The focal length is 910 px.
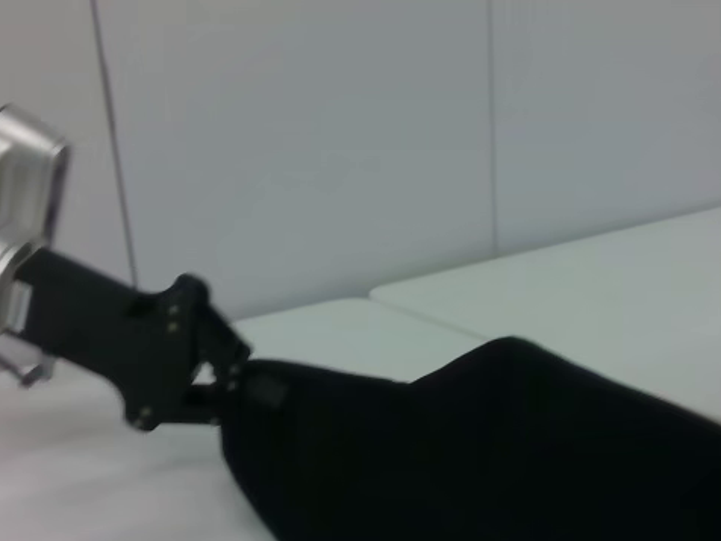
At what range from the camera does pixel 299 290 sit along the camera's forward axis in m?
0.864

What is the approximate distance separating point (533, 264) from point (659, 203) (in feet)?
0.787

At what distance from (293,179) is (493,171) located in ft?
0.750

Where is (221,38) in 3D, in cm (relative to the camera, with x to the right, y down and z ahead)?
(-11.6, -19.4, 78.2)

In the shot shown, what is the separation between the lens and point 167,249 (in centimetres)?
79.4

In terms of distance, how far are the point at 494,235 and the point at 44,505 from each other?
1.920 ft

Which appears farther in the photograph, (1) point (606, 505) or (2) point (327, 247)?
(2) point (327, 247)

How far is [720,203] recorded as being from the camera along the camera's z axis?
1.130 m

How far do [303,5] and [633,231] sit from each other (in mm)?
467

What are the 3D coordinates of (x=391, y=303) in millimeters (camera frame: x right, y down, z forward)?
(28, 30, 833)

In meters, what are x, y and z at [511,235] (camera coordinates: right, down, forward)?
(0.161, -0.037, 0.978)

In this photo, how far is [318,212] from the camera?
2.818 ft

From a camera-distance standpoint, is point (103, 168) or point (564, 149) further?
point (564, 149)

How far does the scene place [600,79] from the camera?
0.995 meters

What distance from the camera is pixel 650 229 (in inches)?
41.12

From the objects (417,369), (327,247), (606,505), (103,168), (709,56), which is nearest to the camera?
(606,505)

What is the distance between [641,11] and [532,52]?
154mm

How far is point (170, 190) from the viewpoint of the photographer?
786mm

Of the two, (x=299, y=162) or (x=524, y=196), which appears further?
(x=524, y=196)

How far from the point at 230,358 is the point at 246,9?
39.6 cm

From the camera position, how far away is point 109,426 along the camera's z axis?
603 millimetres

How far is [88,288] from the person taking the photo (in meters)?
0.482

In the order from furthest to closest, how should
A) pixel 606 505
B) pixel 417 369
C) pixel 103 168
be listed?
pixel 103 168, pixel 417 369, pixel 606 505
